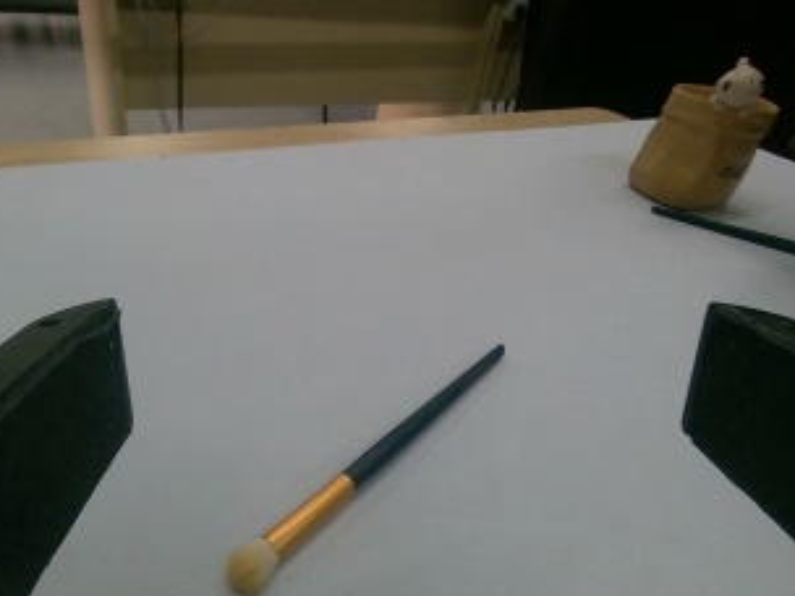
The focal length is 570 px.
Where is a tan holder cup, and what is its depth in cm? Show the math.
Position in the image: (702, 145)
Edge pixels: (661, 109), (751, 158)
Size in pixels = √((751 - 661)² + (158 - 109)²) = 102 px
Real size ≈ 7.3 cm
Depth = focal length × real size / size in pixels = 570 × 7.3 / 102 = 40.8 cm
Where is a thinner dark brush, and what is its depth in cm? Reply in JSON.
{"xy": [767, 239], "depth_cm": 39.3}
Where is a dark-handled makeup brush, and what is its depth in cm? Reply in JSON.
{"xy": [370, 466], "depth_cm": 18.9}
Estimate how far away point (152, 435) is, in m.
0.197
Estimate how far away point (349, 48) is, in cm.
165.8
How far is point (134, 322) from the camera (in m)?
0.245
